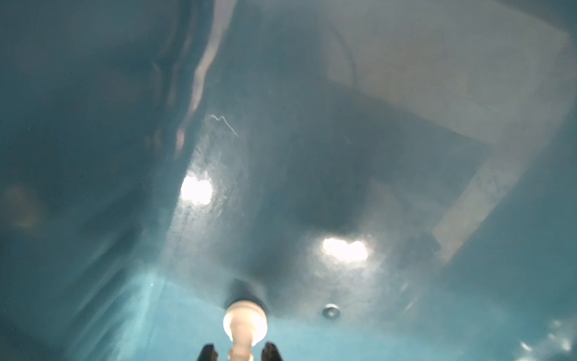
How far back from the lens is pixel (x=176, y=355)? No need to be exact. Answer: From the lens, pixel (x=176, y=355) is about 0.11 meters away.
camera to pixel (x=460, y=101) distance pls
No need to be exact. Answer: The camera sees pixel (x=460, y=101) at a depth of 0.08 meters.
Camera distance of pixel (x=305, y=89)? No need to be exact. Answer: The camera depth at pixel (x=305, y=89) is 0.08 meters.
